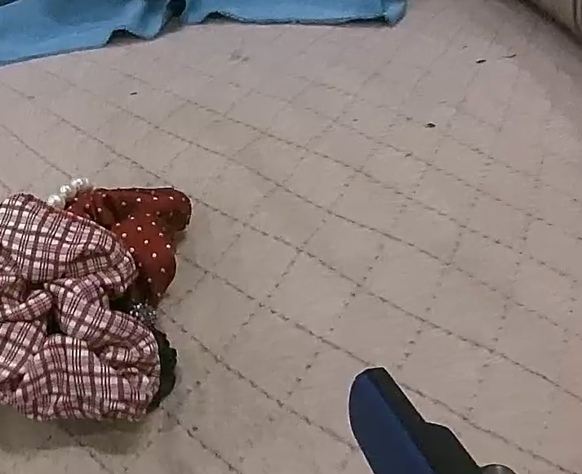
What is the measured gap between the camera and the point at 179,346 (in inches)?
8.26

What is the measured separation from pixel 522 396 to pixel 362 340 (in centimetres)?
7.7

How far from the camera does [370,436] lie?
0.332 feet

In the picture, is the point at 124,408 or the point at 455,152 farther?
the point at 455,152

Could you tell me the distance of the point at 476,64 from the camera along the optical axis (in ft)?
1.260

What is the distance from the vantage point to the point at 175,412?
188 millimetres

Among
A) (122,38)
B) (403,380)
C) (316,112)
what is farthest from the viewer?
(122,38)

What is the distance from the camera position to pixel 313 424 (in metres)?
0.187

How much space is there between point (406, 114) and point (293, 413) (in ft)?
0.719

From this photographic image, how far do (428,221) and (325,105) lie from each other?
119 millimetres

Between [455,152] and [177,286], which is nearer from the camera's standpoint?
[177,286]

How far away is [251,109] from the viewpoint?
334mm

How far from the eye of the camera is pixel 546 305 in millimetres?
224

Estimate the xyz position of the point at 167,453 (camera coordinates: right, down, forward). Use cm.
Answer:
(-4.4, 8.4, 17.6)

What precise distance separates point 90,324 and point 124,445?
5.2 centimetres

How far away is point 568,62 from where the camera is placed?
40.9cm

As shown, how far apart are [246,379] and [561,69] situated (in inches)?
15.50

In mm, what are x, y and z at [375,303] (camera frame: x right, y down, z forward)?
(40, 30, 227)

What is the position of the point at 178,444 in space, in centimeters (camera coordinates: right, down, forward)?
(-4.0, 8.1, 17.9)

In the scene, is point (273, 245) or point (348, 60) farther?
point (348, 60)

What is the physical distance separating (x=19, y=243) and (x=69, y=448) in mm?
85

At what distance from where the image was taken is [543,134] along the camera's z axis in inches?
12.61

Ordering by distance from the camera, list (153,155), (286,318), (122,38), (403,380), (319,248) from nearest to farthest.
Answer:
1. (403,380)
2. (286,318)
3. (319,248)
4. (153,155)
5. (122,38)
